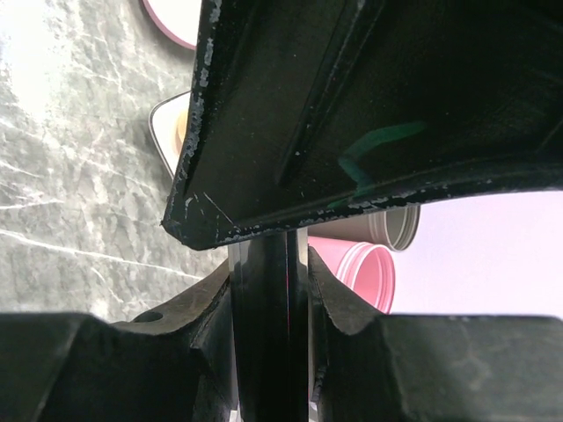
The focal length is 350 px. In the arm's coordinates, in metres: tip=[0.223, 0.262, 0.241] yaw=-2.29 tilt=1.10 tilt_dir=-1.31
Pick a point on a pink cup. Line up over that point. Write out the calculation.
Pink cup: at (370, 283)
Where the gripper would land: (93, 222)
Error right in the picture ~ 0.285 m
Error up in the picture ~ -0.088 m
Picture right, in the arm's axes = (cos(yaw), sin(yaw)) = (cos(-2.29), sin(-2.29)) = (-0.659, -0.752)
Picture up, in the arm's axes = (-sin(yaw), cos(yaw)) = (0.752, -0.659)
Move = error right * picture right + error up * picture up = 0.285 * (-0.659, -0.752) + (-0.088) * (0.752, -0.659) = (-0.254, -0.156) m
New position = tip + move = (0.223, 0.262) + (-0.254, -0.156) = (-0.031, 0.106) m
Length of the move = sqrt((-0.254)**2 + (-0.156)**2) = 0.298 m
Lined up before moving (within 0.02 m)? 0.298 >= 0.02, so no
